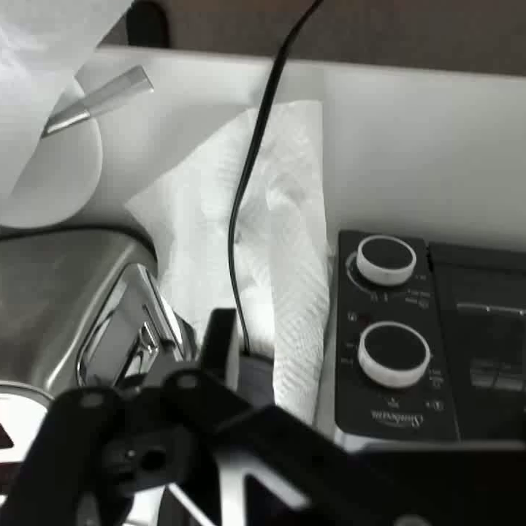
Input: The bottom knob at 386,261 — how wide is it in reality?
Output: roughly 4.2cm
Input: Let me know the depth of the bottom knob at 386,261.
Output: roughly 38.2cm
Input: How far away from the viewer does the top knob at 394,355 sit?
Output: roughly 31.6cm
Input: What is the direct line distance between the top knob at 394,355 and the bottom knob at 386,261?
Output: roughly 8.7cm
